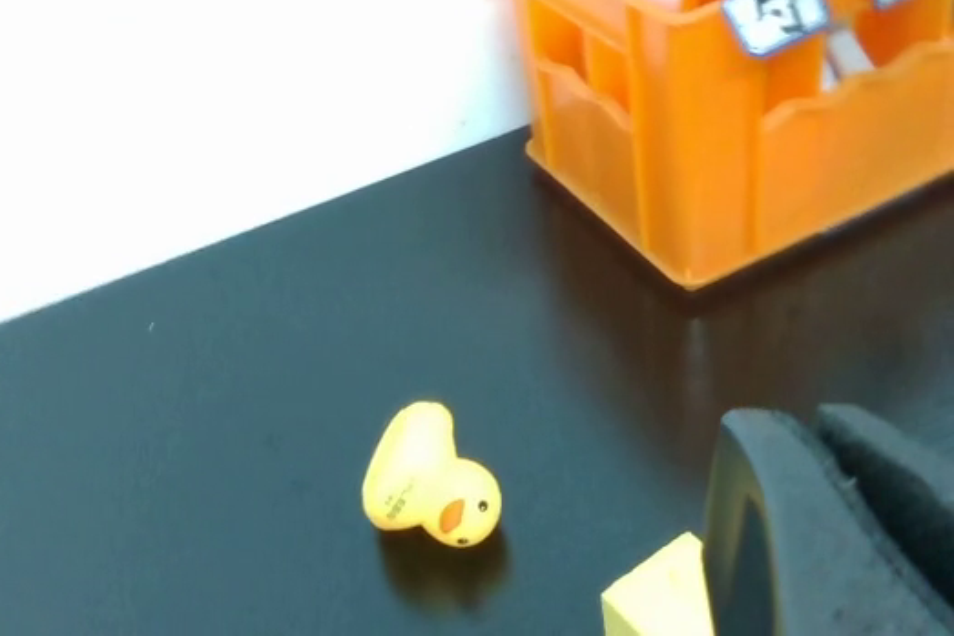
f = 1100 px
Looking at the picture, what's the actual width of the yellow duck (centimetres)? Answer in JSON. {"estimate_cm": 4.6}
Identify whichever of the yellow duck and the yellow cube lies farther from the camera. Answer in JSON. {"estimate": "yellow duck"}
